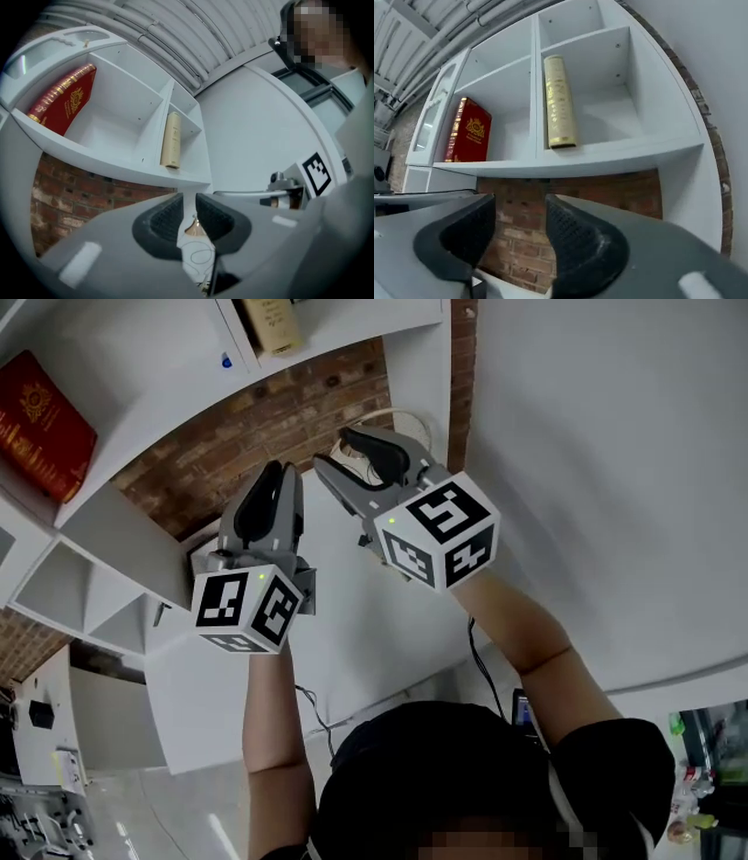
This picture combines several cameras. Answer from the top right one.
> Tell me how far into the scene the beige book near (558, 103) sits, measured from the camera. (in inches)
Maybe 10 inches.
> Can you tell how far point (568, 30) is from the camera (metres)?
Approximately 0.51 metres.
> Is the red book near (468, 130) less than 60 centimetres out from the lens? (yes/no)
yes
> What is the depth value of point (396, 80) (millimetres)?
1293 millimetres.
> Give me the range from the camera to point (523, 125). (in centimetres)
Around 58 centimetres.
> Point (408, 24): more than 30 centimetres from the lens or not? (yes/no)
yes
